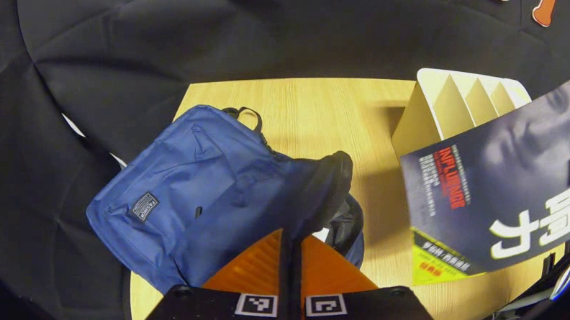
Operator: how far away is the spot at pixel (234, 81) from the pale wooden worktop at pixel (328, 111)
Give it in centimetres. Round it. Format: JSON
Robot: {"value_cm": 27}
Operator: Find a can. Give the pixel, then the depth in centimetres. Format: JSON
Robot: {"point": null, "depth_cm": null}
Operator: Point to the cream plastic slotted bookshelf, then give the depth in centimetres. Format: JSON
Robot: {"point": [458, 103], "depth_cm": 32}
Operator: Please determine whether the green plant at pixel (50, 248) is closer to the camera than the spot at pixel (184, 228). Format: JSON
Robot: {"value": null}
